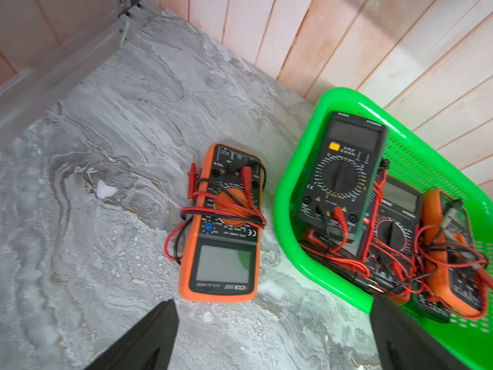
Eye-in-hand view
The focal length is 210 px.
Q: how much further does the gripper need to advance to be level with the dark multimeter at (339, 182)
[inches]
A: Close to 6.4 in.
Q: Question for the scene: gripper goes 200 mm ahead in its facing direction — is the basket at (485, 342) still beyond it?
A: no
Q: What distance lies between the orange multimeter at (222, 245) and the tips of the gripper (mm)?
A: approx 137 mm
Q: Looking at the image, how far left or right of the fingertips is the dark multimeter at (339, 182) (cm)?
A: 7.9 cm to the right or so.
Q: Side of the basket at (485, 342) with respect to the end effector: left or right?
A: Right, I think.
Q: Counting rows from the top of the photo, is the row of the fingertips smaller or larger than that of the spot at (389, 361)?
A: The row number is smaller for the fingertips.
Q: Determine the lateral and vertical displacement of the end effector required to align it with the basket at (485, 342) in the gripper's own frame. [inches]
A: Aligning the claw with the basket at (485, 342) in the gripper frame takes 11.1 in to the right and 8.1 in down.
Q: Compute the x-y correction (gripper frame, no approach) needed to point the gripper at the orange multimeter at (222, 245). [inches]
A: Move 2.1 in to the left and 2.4 in down.
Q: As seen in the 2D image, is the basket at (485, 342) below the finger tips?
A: Yes.
